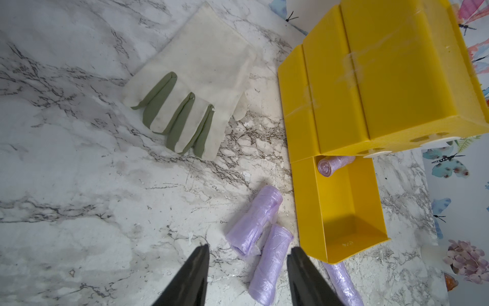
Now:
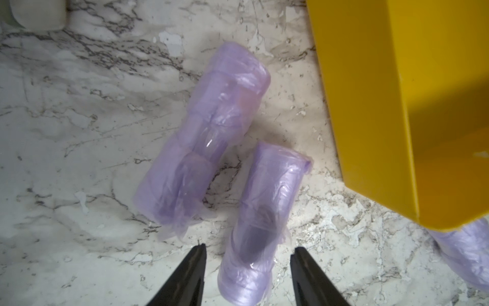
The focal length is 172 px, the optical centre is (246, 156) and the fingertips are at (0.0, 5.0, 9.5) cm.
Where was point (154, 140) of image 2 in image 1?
[231, 213]
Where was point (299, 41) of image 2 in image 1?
[288, 186]
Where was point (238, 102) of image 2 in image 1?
[274, 208]
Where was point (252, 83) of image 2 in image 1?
[278, 201]
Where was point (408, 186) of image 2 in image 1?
[324, 247]
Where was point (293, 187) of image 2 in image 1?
[287, 245]
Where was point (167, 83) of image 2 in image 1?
[242, 190]
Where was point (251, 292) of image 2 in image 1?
[269, 296]
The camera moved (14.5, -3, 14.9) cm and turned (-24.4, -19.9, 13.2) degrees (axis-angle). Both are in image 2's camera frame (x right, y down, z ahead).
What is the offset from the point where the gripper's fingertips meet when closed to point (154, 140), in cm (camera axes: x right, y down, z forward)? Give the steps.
Match in image 1: (231, 213)
Lens distortion: small
Without the rotation = (231, 213) rotated by (24.4, 19.9, -13.2) degrees = (296, 133)
Disparity in x = 296 - 154 = 142 px
Pixels from centre = 296 - 246 = 50 px
Depth = (focal length · move right - pixels from centre · move ahead) / disparity = (172 · 14.5 - 50 · 14.9) / 142 = (2494 - 745) / 142 = 1749 / 142 = 12.3 cm
Right of the camera = (x - centre x) · depth / focal length = (154 - 246) · 12.3 / 172 = -6.6 cm
Down from the camera = (y - centre y) · depth / focal length = (140 - 156) · 12.3 / 172 = -1.1 cm
From the fingertips = (right, down, depth) - fingertips = (-6.6, -1.1, 12.3) - (0.0, 5.0, 9.5) = (-6.6, -6.1, 2.8) cm
Between the fingers? no
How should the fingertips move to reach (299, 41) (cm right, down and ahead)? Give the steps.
Match in image 1: (288, 186)
Lens distortion: small
Without the rotation = (288, 186) rotated by (24.4, 19.9, -13.2) degrees = (361, 89)
Disparity in x = 361 - 299 = 62 px
Pixels from centre = 361 - 246 = 115 px
Depth = (focal length · move right - pixels from centre · move ahead) / disparity = (172 · 14.5 - 115 · 14.9) / 62 = (2494 - 1713.5) / 62 = 780.5 / 62 = 12.6 cm
Right of the camera ≈ 3.9 cm
Down from the camera ≈ -7.9 cm
From the fingertips = (right, down, depth) - fingertips = (3.9, -7.9, 12.6) - (0.0, 5.0, 9.5) = (3.9, -12.9, 3.1) cm
Between the fingers? no
